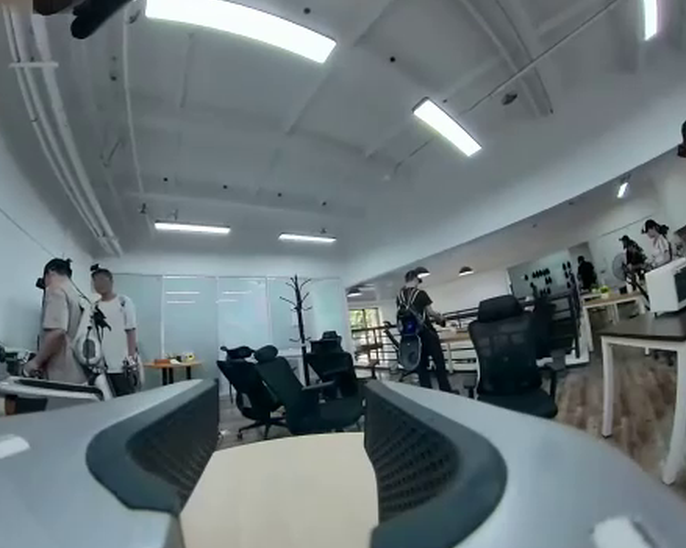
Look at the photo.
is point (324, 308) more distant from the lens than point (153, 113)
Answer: Yes.
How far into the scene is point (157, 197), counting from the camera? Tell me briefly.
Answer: It's about 10.0ft away.
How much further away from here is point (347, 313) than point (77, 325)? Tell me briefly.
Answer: Estimated 16.6ft.
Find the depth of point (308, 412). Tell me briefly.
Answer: I'd say 6.0ft.
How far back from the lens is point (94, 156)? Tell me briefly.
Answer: I'd say 6.0ft.
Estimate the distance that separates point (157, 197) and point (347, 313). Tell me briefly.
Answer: That's roughly 15.9ft.
